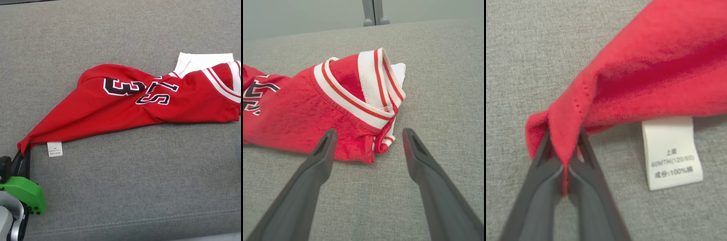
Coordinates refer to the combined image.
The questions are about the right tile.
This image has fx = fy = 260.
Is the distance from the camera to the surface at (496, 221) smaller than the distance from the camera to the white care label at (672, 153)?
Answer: Yep.
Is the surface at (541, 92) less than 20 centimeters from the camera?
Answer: Yep.
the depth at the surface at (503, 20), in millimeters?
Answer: 166 millimeters.
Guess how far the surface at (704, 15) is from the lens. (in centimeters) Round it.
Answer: 12 centimeters.
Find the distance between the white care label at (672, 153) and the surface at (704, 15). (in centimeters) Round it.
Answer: 6 centimeters.
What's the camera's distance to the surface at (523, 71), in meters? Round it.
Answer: 0.14 meters.
